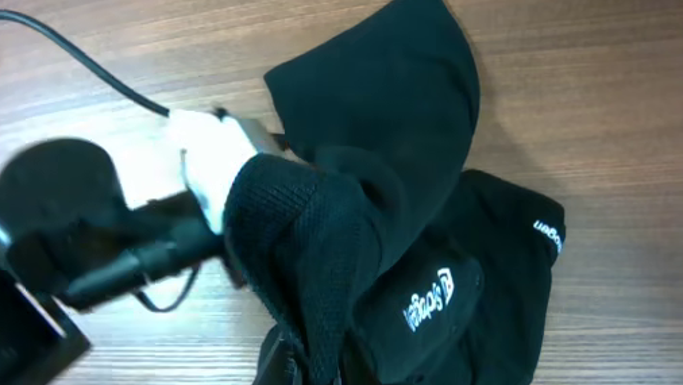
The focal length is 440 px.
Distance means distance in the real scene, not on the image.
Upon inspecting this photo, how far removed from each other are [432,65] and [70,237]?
0.346 meters

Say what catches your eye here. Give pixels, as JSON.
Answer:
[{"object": "clothes", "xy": [396, 216]}]

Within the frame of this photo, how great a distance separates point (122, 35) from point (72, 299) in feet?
1.213

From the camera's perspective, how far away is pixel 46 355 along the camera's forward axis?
0.802 feet

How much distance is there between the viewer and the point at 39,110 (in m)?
0.518

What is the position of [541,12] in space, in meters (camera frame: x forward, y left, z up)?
(0.433, -0.196, 0.176)

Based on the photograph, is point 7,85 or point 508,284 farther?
point 7,85

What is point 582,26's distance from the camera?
0.425 meters

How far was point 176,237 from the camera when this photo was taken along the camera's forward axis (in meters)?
0.291

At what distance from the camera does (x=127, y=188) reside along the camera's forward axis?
1.581ft

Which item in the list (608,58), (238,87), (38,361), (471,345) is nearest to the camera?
(38,361)

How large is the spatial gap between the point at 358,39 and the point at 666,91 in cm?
29.0

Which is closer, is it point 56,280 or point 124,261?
point 56,280

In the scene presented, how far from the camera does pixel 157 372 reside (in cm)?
44.5

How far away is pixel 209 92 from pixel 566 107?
1.197 ft

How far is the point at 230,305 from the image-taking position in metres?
0.442

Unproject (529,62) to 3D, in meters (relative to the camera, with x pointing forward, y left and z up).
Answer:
(0.428, -0.182, 0.126)

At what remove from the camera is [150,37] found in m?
0.506
